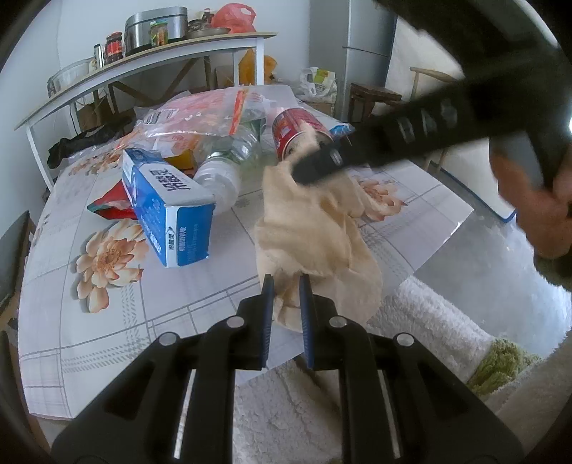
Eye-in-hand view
1. Taking 4 in as the threshold, is pixel (144, 306) beyond it from the camera?
Yes.
2. What's the distance from my viewpoint to pixel (319, 278), in inches? Just the number.
5.1
3. How far off is pixel (361, 265) from pixel (125, 270), in inches? Just the number.
7.6
4. I want to know how far pixel (238, 256) is from the camera. (Unit: inches) Just the number.
6.5
5. Is pixel (228, 351) farther from the camera than pixel (218, 279), or is it the other way around?
pixel (218, 279)
6. What's the range from the camera to pixel (125, 270), in inches? Just the number.
5.9
7. Give an estimate of the distance between pixel (238, 256) and pixel (144, 306). (Unit: inches) Just the number.
3.3
8. How far away from the viewer does pixel (361, 265) sit, in inches? Just the number.
5.8
